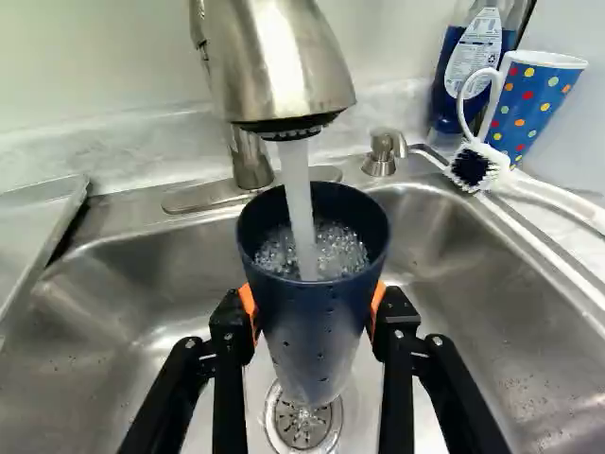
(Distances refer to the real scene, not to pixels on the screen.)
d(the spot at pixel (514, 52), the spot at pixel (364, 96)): 192 millimeters
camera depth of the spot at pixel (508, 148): 308 millimeters
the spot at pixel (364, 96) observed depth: 360 millimeters
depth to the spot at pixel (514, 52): 274 millimeters
